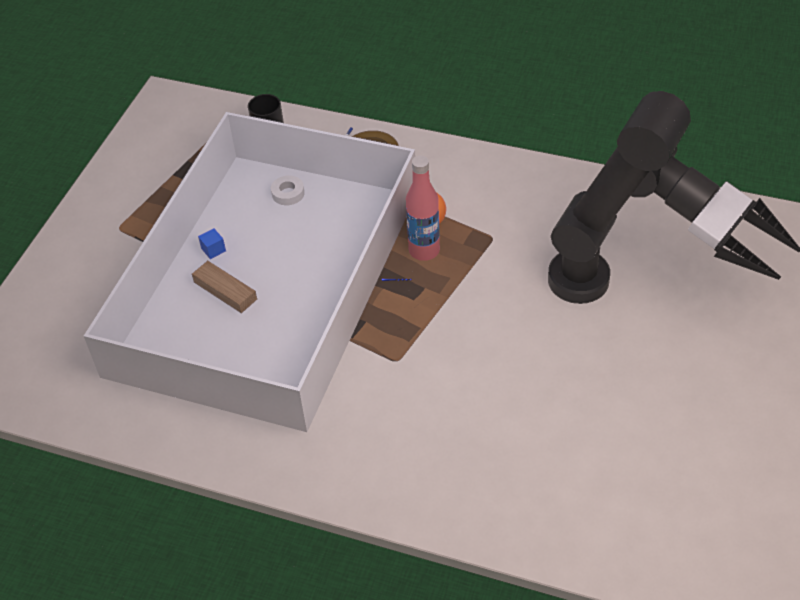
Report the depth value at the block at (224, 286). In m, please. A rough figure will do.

2.3 m.

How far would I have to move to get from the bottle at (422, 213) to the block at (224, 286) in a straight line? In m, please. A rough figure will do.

0.4 m.

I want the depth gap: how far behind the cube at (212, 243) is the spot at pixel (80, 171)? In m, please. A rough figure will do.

1.5 m.

